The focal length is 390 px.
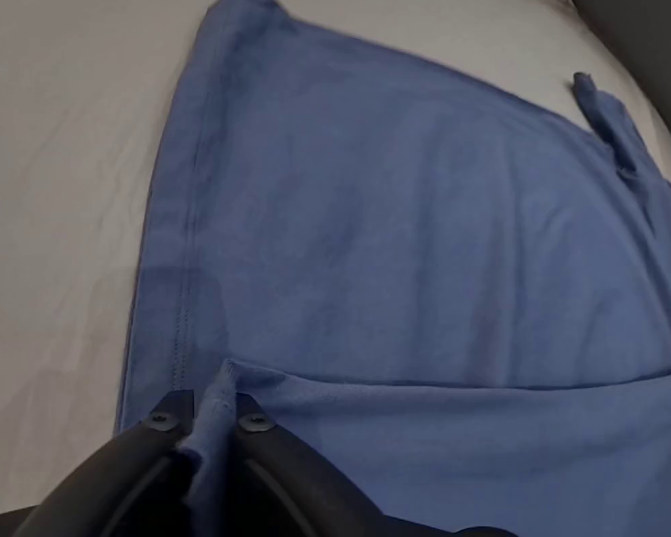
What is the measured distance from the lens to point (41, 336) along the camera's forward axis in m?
0.105

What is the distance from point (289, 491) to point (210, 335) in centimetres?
8.0

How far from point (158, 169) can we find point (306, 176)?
0.071m

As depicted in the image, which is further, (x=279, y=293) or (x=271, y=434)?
(x=279, y=293)

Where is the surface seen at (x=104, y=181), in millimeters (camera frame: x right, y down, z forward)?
(-95, -36, 137)

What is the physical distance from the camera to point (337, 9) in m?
0.271

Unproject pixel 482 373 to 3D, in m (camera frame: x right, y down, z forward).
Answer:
(0.077, 0.053, 0.190)

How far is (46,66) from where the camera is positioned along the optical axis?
145 mm

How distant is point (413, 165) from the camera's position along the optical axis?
8.58 inches

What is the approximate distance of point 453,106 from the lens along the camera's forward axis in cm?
26.3

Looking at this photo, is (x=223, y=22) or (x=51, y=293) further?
(x=223, y=22)

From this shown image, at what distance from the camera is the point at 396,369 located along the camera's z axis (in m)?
0.169

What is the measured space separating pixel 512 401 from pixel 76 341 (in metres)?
0.208

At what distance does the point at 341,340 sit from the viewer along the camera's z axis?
0.162 meters

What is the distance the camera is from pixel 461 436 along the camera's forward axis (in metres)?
0.178

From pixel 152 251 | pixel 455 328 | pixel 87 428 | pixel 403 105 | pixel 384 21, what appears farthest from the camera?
pixel 384 21

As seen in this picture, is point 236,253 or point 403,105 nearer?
point 236,253

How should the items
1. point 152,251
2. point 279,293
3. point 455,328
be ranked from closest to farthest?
point 152,251 → point 279,293 → point 455,328

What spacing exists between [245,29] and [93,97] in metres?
0.109

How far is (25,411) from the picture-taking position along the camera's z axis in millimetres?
94

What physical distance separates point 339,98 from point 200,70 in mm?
84

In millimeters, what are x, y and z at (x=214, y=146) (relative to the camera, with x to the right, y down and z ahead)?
(-55, -58, 168)

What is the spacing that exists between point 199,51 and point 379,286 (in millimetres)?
162
